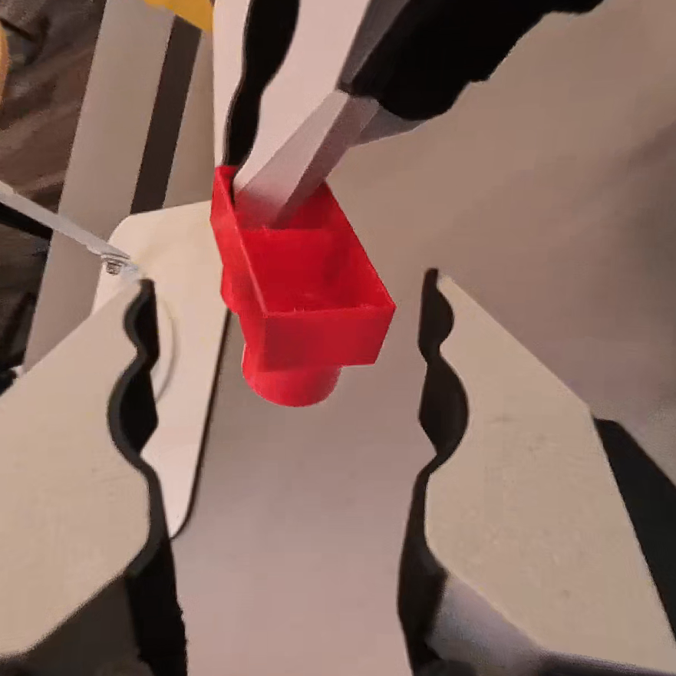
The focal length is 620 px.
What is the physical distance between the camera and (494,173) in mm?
288

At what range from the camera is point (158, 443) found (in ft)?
1.295

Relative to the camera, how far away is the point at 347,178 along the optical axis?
346mm

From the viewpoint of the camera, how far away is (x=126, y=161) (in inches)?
20.27

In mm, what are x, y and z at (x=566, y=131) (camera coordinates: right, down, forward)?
(95, -88, 272)

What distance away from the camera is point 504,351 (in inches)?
4.25

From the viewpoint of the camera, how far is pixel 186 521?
0.366 meters

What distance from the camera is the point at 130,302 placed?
0.116 meters

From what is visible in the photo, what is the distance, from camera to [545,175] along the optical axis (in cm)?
27.3

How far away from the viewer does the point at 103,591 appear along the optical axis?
2.55 inches
